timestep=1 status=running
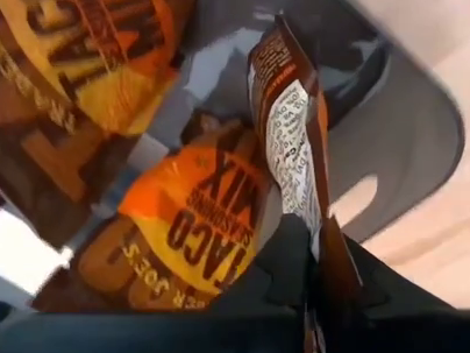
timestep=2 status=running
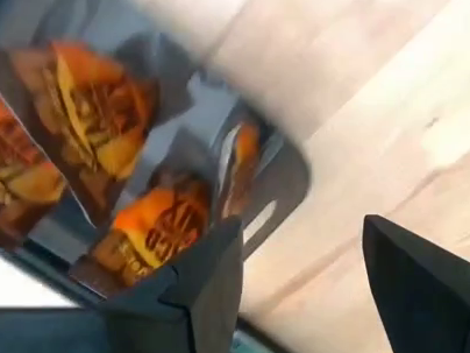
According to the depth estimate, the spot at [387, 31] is 239 mm from the camera.
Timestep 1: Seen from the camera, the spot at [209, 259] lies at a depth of 134 mm.
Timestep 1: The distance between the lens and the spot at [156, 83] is 141 mm.
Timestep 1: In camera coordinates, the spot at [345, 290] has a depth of 67 mm.
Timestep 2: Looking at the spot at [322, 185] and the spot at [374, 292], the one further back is the spot at [322, 185].
